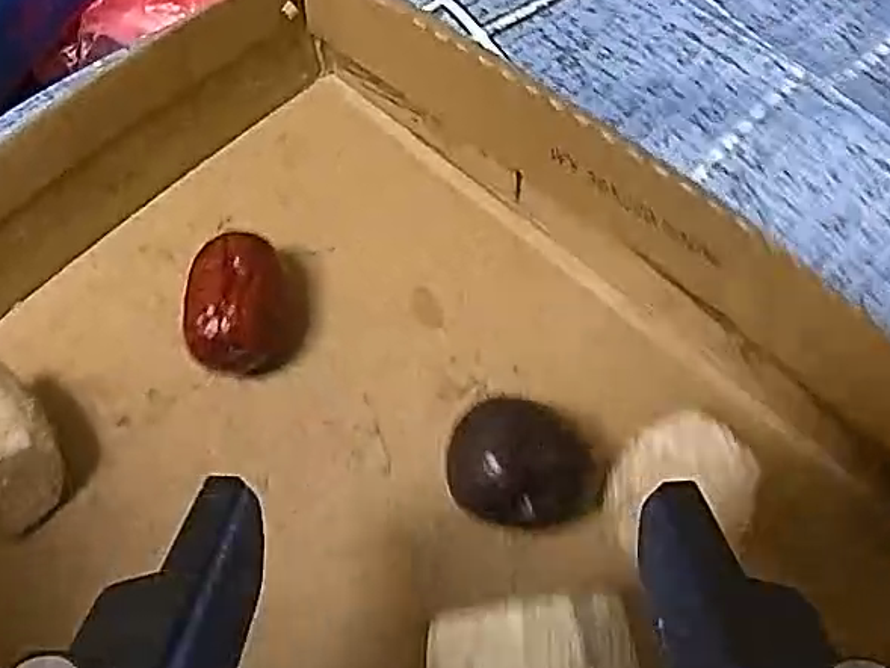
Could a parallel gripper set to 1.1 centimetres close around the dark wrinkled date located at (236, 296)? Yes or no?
no

